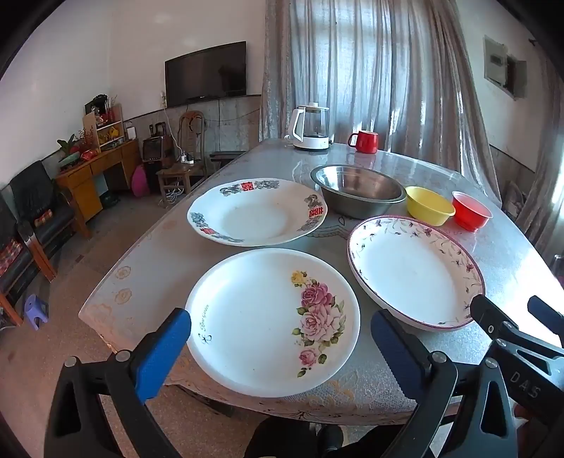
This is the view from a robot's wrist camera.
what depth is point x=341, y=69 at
1.35 meters
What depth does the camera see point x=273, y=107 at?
1.70 meters
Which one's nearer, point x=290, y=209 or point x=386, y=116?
point x=290, y=209
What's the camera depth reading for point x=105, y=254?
1.44 meters
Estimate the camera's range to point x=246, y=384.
0.13 meters
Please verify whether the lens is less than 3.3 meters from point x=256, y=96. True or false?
true
